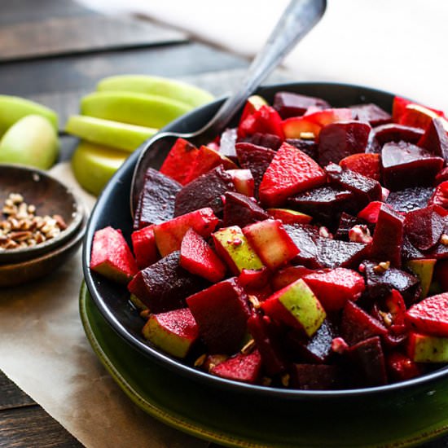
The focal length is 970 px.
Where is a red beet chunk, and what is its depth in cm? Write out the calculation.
Location: (164, 284)
Edge pixels: (129, 291), (201, 278)
Size in pixels = √((201 - 129)² + (291 - 278)²) = 73 px
True size ≈ 3.2 cm
Distance from the camera = focal length · true size / size in pixels = 970 · 3.2 / 73 = 42.5 cm
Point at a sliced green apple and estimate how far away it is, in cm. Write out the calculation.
Location: (108, 132)
Edge pixels: (65, 125), (151, 136)
Size in pixels = √((151 - 65)² + (136 - 125)²) = 87 px
True size ≈ 5.0 cm
Distance from the camera = focal length · true size / size in pixels = 970 · 5.0 / 87 = 55.7 cm
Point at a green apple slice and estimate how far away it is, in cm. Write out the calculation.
Location: (157, 88)
Edge pixels: (101, 80), (213, 96)
Size in pixels = √((213 - 101)² + (96 - 80)²) = 113 px
True size ≈ 7.1 cm
Distance from the camera = focal length · true size / size in pixels = 970 · 7.1 / 113 = 60.9 cm
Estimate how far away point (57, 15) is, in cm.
75.1
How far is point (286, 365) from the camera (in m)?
0.40
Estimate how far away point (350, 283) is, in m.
0.40
